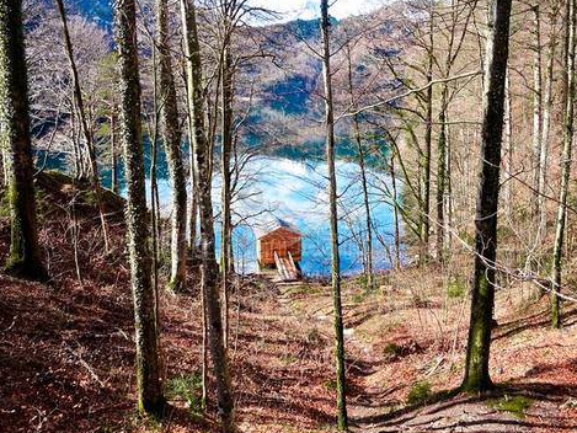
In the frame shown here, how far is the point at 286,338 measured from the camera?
13.9 meters

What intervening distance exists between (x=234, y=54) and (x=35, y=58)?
11914mm

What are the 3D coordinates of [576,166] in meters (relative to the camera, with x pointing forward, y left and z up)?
(21.72, -12.48, 2.16)

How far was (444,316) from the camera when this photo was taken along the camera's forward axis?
14.1 m

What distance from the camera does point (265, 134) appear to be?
1748 centimetres

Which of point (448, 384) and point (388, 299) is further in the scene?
point (388, 299)

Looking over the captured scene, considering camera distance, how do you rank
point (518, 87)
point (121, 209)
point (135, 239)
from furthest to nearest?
point (518, 87) > point (121, 209) > point (135, 239)

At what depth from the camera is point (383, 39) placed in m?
15.0

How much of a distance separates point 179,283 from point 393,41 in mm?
9901

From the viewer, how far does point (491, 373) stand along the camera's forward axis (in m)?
9.11

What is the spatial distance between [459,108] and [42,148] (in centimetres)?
2201

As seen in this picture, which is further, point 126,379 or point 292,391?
point 292,391

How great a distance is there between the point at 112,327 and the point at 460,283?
1013 cm

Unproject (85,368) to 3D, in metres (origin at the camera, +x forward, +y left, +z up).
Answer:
(8.29, 3.37, -2.52)

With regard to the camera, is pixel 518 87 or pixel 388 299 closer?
pixel 388 299

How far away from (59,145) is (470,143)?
20.5 meters

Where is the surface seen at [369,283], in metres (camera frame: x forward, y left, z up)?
(20.05, -3.26, -2.69)

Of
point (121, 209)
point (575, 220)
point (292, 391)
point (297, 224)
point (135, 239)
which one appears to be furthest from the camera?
point (297, 224)

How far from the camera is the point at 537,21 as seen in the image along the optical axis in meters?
12.0

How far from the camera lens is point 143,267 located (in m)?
6.84

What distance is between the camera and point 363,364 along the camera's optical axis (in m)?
12.8

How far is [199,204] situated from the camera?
5.22 m

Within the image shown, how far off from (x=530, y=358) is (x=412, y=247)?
11896 millimetres
